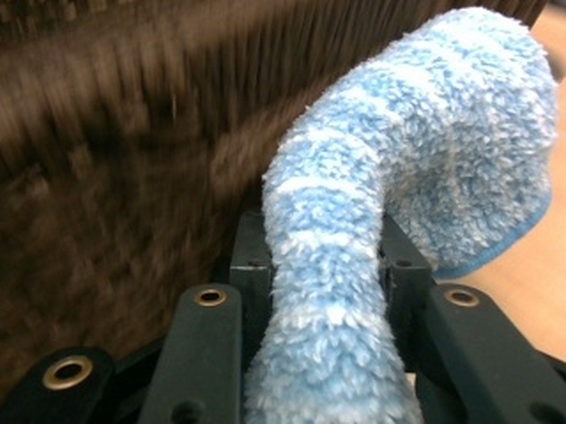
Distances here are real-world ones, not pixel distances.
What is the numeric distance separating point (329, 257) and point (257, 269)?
0.014 meters

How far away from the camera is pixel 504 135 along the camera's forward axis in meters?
0.098

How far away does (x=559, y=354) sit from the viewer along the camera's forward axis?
15.9cm

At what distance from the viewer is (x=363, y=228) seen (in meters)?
0.078

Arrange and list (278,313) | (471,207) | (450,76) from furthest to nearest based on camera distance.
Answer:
(471,207) → (450,76) → (278,313)

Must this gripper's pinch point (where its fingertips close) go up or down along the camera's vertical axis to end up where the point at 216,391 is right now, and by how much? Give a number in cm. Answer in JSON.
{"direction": "down", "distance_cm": 1.7}

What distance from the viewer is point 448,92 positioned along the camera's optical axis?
9.1 cm

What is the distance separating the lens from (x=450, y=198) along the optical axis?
0.113 meters

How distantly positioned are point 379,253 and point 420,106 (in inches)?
1.41

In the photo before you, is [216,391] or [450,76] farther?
[450,76]

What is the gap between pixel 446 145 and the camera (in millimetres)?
96

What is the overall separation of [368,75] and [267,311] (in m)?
0.060

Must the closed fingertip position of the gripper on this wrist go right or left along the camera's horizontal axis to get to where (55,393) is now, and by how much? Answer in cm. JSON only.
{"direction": "left", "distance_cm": 4.0}

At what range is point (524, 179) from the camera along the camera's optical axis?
10.9cm

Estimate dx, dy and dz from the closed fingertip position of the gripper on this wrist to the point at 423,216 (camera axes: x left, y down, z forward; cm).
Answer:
(-3.5, -0.5, 0.6)

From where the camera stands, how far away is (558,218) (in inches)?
7.80

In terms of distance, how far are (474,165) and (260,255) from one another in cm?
6.5

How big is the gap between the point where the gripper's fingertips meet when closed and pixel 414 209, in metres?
0.033

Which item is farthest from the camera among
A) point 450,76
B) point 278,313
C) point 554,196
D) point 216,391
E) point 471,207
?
point 554,196

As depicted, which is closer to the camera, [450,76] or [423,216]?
[450,76]

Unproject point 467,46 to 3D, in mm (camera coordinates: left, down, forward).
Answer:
(-46, -41, 96)

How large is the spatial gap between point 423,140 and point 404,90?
13mm

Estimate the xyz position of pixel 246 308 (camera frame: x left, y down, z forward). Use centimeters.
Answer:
(0.7, 1.9, 7.6)

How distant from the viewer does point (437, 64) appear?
0.305 ft

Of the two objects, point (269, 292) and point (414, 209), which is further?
point (414, 209)

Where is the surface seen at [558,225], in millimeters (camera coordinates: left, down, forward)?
(-140, 7, 195)

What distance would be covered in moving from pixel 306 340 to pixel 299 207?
27mm
